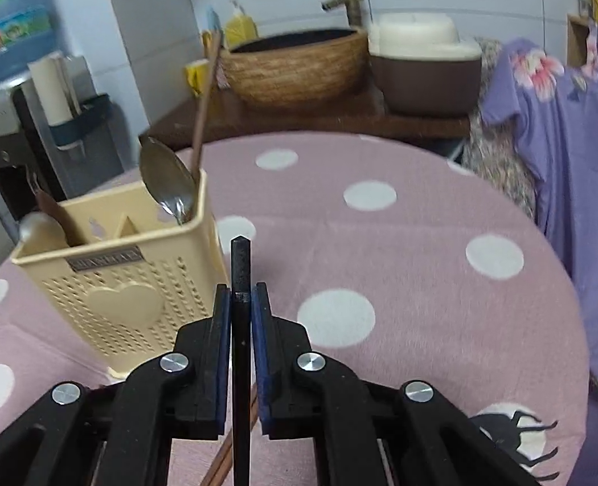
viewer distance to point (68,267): 19cm
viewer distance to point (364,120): 66cm
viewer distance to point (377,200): 45cm
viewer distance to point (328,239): 40cm
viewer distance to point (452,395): 24cm
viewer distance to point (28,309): 35cm
